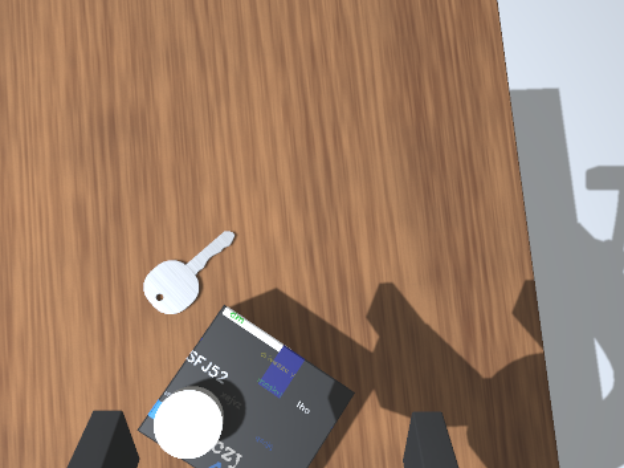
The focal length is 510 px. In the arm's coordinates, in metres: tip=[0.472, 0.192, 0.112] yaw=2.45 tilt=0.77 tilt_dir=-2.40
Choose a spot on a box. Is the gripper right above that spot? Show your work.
Box: pixel (257, 410)
Where the gripper would land if lowered straight down: (257, 383)
Error right in the image ≈ 0.000 m
Error up in the image ≈ -0.012 m
Image right, in the arm's axes = (cos(yaw), sin(yaw)) = (cos(2.45), sin(2.45)) = (-0.770, 0.638)
Image up, in the arm's axes = (-sin(yaw), cos(yaw)) = (-0.638, -0.770)
Move = error right × image right + error up × image up = 0.000 × (-0.770, 0.638) + (-0.012) × (-0.638, -0.770) = (0.008, 0.009) m
Target = tip + move = (0.472, 0.192) + (0.008, 0.009) = (0.480, 0.201) m
Distance to move = √(0.008² + 0.009²) = 0.012 m
Lined up (within 0.02 m)? 0.012 < 0.02, so yes
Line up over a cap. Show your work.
Cap: pixel (188, 422)
Where the gripper would land if lowered straight down: (257, 383)
Error right in the image ≈ -0.031 m
Error up in the image ≈ -0.015 m
Image right, in the arm's axes = (cos(yaw), sin(yaw)) = (cos(2.45), sin(2.45)) = (-0.770, 0.638)
Image up, in the arm's axes = (-sin(yaw), cos(yaw)) = (-0.638, -0.770)
Move = error right × image right + error up × image up = -0.031 × (-0.770, 0.638) + (-0.015) × (-0.638, -0.770) = (0.033, -0.008) m
Target = tip + move = (0.472, 0.192) + (0.033, -0.008) = (0.505, 0.184) m
Distance to move = √(0.033² + (-0.008)²) = 0.034 m
Lined up to begin with (within 0.02 m)? 0.034 ≥ 0.02, so no
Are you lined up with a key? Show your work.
Key: pixel (180, 279)
Where the gripper would land if lowered straight down: (257, 383)
Error right in the image ≈ -0.043 m
Error up in the image ≈ 0.053 m
Image right, in the arm's axes = (cos(yaw), sin(yaw)) = (cos(2.45), sin(2.45)) = (-0.770, 0.638)
Image up, in the arm's axes = (-sin(yaw), cos(yaw)) = (-0.638, -0.770)
Move = error right × image right + error up × image up = -0.043 × (-0.770, 0.638) + 0.053 × (-0.638, -0.770) = (-0.001, -0.068) m
Target = tip + move = (0.472, 0.192) + (-0.001, -0.068) = (0.471, 0.124) m
Distance to move = √((-0.001)² + (-0.068)²) = 0.068 m
Lined up (within 0.02 m)? 0.068 ≥ 0.02, so no
